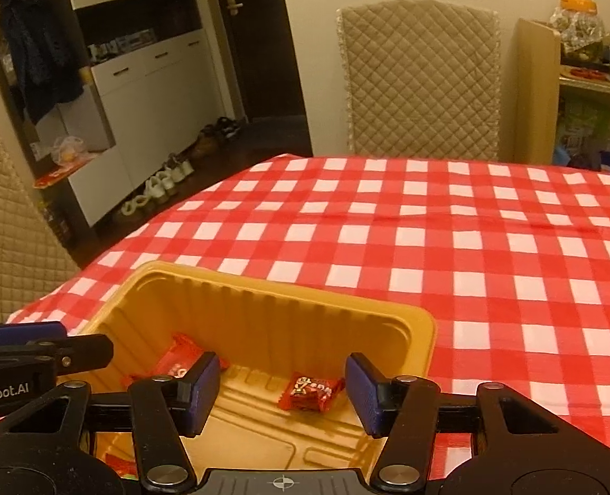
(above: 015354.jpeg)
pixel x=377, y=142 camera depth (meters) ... 1.07
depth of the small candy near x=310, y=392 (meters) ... 0.23
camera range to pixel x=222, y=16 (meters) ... 2.66
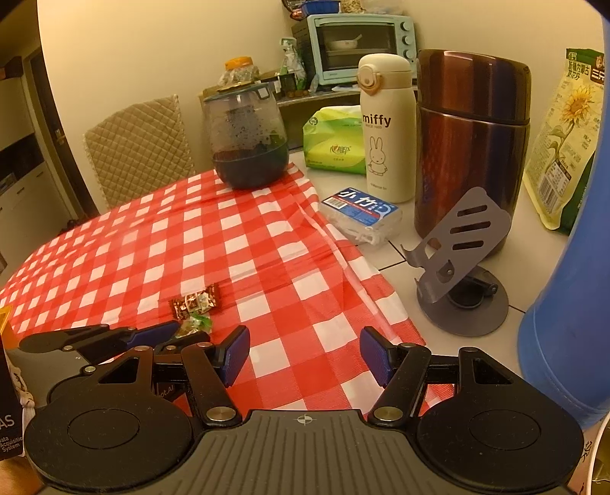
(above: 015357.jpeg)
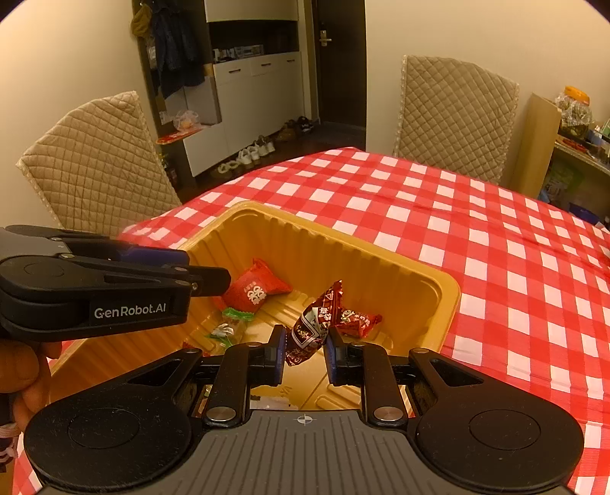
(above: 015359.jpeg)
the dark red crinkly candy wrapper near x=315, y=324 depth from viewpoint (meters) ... 0.13
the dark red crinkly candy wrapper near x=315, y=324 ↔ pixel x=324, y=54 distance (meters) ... 3.19
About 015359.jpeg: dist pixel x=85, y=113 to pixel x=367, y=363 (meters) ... 0.90
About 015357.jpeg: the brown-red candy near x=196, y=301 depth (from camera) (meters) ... 0.25
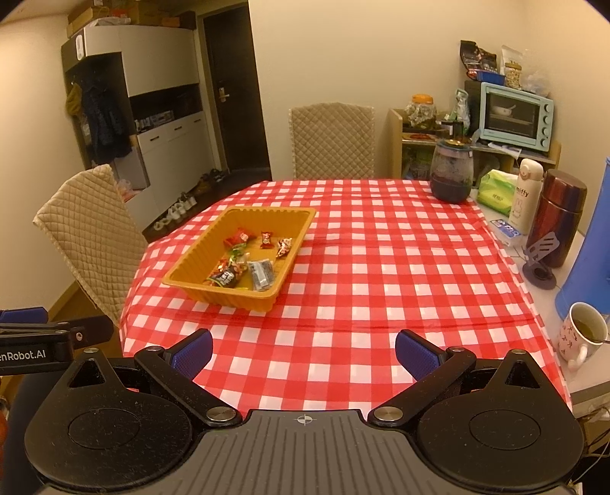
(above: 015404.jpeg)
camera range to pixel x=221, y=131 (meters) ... 3.16
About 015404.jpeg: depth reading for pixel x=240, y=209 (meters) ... 0.63
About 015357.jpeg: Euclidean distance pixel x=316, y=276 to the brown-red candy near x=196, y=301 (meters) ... 0.11
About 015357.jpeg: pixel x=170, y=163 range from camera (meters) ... 0.99
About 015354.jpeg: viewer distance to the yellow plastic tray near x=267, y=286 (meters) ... 0.24
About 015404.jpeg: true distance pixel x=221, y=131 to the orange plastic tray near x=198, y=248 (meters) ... 3.20
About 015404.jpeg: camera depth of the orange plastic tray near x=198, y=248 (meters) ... 0.53
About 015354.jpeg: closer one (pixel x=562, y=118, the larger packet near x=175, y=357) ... larger packet near x=175, y=357
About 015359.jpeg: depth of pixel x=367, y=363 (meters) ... 0.08
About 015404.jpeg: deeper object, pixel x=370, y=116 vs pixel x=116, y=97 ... pixel x=116, y=97
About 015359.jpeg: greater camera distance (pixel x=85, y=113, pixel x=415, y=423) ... pixel x=85, y=113
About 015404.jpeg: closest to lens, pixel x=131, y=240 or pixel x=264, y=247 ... pixel x=264, y=247
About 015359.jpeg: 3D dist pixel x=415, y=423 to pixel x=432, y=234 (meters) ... 0.30
